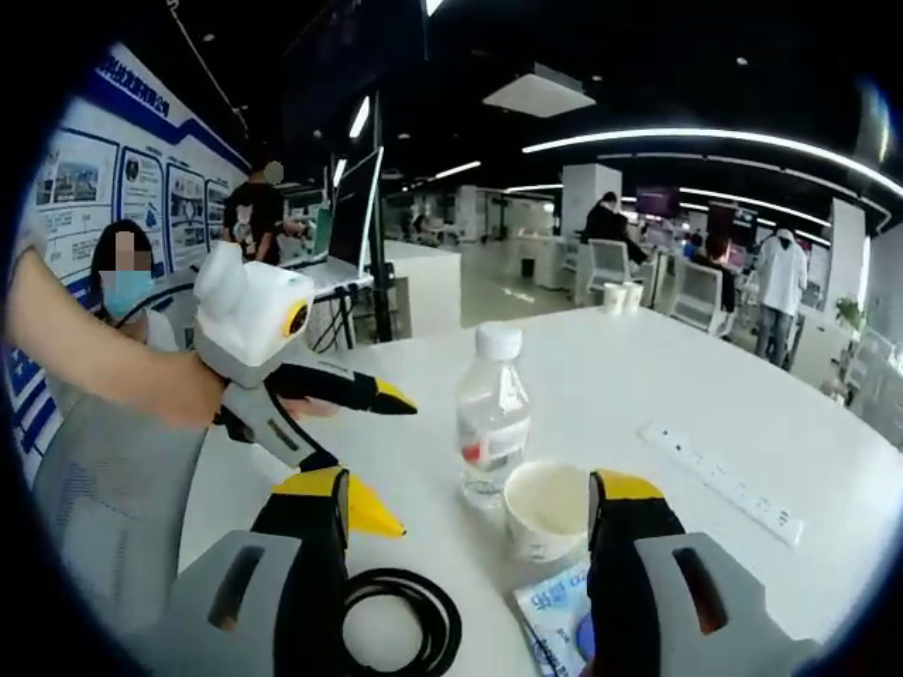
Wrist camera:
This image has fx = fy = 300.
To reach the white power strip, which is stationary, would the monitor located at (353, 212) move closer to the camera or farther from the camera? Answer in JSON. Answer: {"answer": "closer"}
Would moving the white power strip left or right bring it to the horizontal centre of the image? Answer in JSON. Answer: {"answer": "left"}
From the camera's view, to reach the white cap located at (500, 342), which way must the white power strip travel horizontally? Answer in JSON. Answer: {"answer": "left"}
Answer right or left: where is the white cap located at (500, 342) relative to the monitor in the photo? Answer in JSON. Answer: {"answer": "right"}
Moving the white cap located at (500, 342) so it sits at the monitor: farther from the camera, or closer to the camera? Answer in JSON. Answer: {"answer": "farther"}
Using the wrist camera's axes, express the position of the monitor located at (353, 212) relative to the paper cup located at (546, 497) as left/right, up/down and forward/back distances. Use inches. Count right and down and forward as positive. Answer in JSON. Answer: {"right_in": -11.6, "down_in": -15.3, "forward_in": 13.2}
